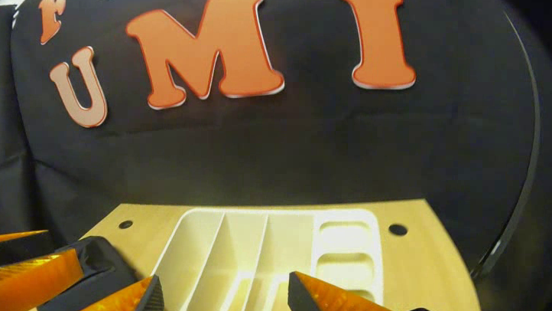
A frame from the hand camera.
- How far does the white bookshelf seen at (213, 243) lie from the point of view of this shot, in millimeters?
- approx. 370 mm
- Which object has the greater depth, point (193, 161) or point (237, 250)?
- point (193, 161)
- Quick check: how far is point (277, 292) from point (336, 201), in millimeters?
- approx. 356 mm
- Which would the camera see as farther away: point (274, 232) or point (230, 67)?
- point (230, 67)
